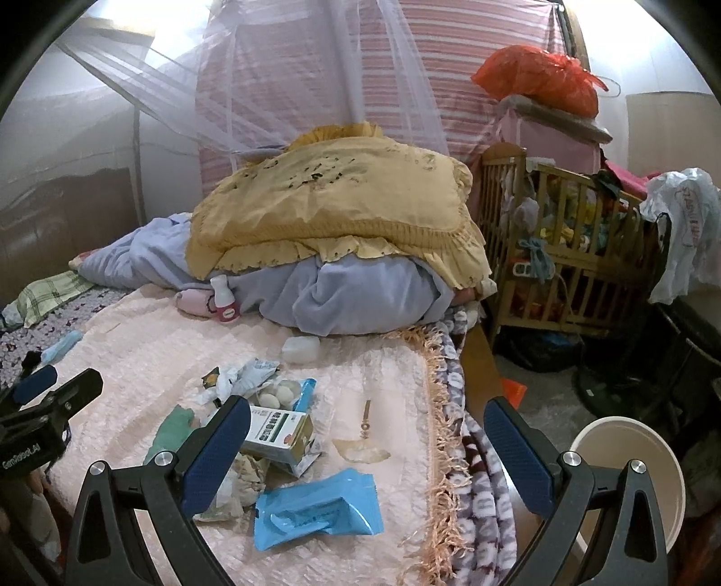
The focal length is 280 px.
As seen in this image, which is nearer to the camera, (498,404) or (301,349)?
(498,404)

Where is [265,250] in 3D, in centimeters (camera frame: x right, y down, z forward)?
(-19.5, -13.9, 52.8)

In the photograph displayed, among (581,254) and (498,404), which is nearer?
(498,404)

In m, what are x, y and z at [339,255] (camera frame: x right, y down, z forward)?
(-0.036, -0.105, 0.446)

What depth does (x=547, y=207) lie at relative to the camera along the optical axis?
74.5cm

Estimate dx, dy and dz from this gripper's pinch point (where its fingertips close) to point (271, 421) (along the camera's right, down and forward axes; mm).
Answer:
(-96, 70, 137)

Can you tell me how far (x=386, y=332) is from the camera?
483 mm

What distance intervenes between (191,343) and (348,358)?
1.143 feet

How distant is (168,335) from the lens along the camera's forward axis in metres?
0.538

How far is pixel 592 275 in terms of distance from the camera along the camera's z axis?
0.796 metres

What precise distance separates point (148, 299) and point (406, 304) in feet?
2.543

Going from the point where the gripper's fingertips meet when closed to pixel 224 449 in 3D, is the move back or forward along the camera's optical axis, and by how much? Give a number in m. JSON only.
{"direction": "back", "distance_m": 0.048}

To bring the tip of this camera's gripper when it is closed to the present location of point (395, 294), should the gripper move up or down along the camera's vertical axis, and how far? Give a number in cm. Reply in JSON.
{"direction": "up", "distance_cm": 7.5}

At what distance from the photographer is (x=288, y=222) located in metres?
0.479

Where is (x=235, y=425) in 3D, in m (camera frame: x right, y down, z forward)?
(-0.047, 0.040, 0.091)

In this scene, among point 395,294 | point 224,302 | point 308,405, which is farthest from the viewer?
point 224,302

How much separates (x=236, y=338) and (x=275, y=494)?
1.164 feet

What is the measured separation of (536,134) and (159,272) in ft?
4.870

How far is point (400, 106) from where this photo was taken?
0.577 m

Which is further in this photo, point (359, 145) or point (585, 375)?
point (585, 375)

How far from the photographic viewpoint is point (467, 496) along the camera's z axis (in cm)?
22.1

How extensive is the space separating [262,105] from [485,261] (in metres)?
0.606

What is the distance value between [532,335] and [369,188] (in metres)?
0.923

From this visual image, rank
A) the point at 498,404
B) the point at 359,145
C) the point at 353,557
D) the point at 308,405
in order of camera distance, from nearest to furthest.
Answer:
1. the point at 498,404
2. the point at 353,557
3. the point at 308,405
4. the point at 359,145

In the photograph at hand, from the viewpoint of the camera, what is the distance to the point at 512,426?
7.9 cm

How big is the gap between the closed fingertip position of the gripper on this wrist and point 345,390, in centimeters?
27.2

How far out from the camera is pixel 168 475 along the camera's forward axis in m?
0.055
